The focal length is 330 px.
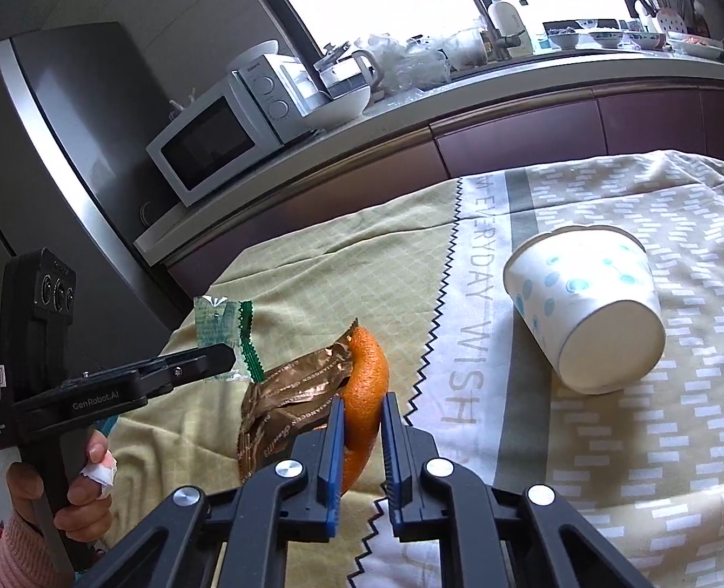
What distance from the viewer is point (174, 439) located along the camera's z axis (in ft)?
0.729

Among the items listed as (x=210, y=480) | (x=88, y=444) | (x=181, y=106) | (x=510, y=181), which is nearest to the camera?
(x=88, y=444)

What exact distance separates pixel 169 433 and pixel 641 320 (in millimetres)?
324

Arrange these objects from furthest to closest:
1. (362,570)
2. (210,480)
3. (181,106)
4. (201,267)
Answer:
1. (181,106)
2. (201,267)
3. (210,480)
4. (362,570)

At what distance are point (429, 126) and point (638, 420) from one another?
552mm

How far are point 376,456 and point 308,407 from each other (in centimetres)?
4.9

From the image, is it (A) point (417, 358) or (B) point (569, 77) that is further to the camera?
(B) point (569, 77)

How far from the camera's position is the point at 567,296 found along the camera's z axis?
11.4cm

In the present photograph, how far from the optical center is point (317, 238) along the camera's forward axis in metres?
0.406

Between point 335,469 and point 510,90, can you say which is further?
point 510,90

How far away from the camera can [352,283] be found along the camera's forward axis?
28.9cm

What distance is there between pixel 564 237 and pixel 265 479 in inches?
6.68

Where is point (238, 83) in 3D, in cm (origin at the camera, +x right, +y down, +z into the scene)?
(-29.3, -51.7, 64.5)

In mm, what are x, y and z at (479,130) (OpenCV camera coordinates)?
(205, -292, 511)

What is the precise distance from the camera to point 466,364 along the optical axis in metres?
0.171

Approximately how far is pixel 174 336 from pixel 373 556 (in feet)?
1.241

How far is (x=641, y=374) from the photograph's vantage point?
10.0 cm

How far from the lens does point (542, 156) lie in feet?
1.686

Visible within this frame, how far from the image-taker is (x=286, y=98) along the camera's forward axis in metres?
0.688

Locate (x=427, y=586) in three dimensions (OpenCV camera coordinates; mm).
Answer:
(26, 113, 90)

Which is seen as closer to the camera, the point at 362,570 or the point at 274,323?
the point at 362,570

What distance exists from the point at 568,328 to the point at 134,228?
3.182ft

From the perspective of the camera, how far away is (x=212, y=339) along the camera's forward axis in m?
0.196
